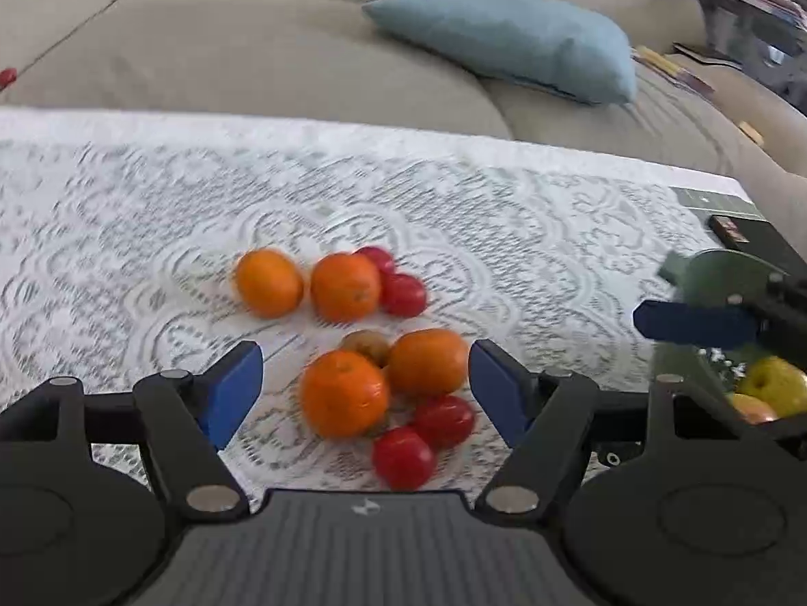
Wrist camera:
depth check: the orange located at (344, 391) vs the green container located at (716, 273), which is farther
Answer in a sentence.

The green container, it's more distant.

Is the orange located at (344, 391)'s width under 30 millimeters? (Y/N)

N

